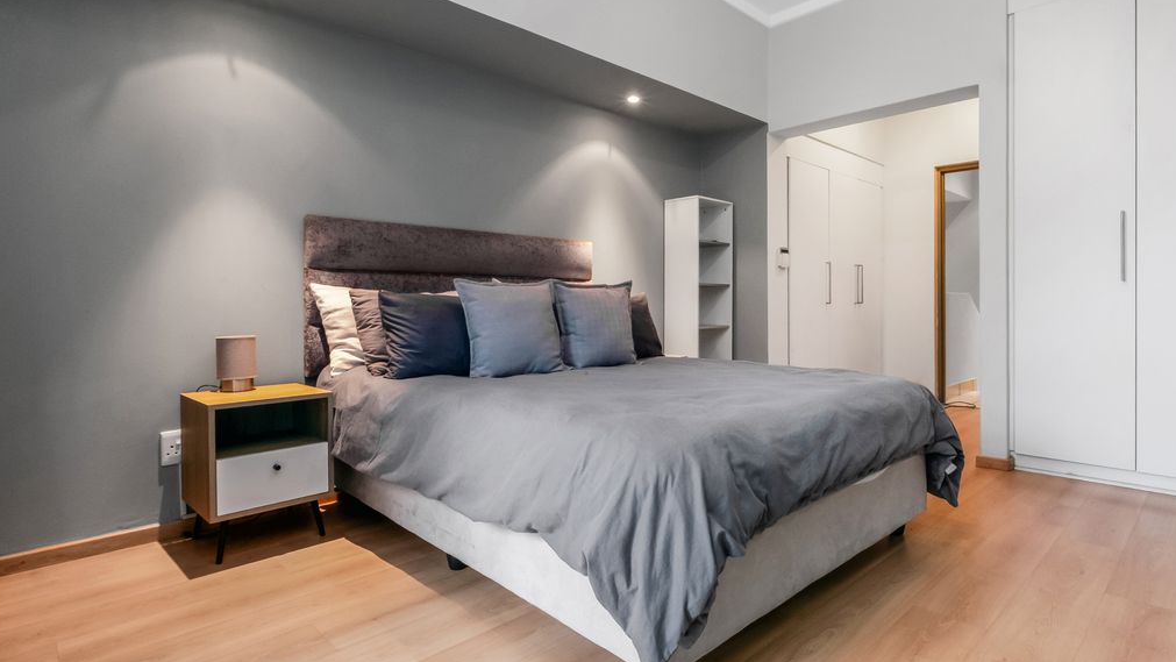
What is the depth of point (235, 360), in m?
2.218
